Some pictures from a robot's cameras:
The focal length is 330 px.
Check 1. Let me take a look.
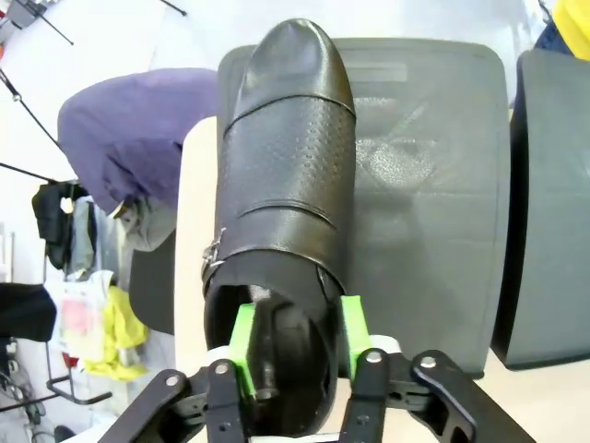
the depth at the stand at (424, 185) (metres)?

0.214 m.

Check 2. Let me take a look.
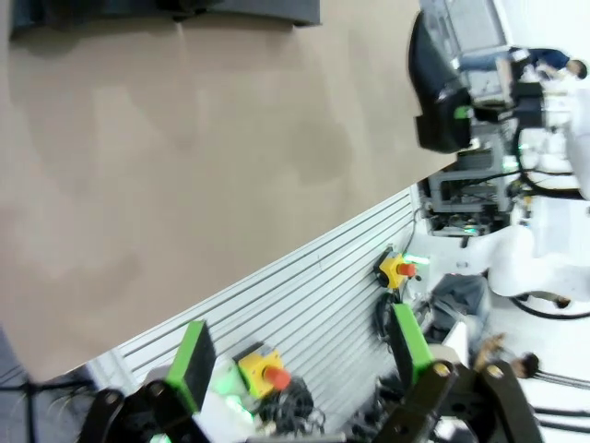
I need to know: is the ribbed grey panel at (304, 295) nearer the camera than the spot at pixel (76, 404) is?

Yes.

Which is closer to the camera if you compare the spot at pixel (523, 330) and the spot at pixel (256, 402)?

The spot at pixel (256, 402).

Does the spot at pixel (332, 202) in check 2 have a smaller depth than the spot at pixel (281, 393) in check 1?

No.

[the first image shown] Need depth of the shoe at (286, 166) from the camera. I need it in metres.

0.172 m.

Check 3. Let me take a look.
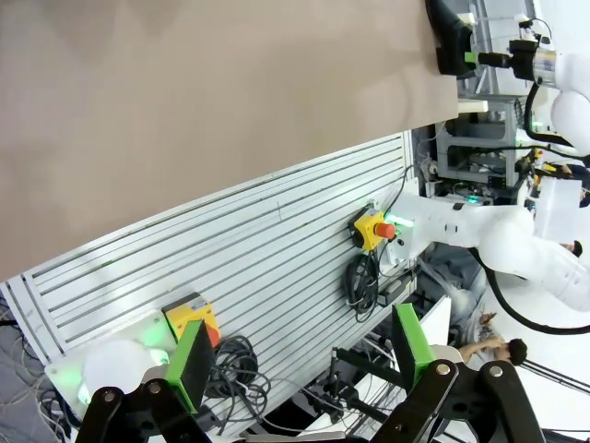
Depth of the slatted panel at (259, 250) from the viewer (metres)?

0.668 m.

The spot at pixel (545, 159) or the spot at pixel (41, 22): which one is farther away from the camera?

The spot at pixel (545, 159).

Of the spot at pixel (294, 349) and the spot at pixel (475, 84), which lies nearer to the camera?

The spot at pixel (294, 349).

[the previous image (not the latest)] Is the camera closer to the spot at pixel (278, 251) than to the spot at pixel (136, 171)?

No.

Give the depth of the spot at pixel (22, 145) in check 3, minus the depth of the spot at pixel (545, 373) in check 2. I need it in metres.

-2.016 m.

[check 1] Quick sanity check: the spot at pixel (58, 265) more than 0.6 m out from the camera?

Yes.

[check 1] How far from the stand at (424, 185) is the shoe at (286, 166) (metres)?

0.100 m.

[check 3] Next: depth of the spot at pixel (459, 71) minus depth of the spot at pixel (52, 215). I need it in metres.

0.439 m.

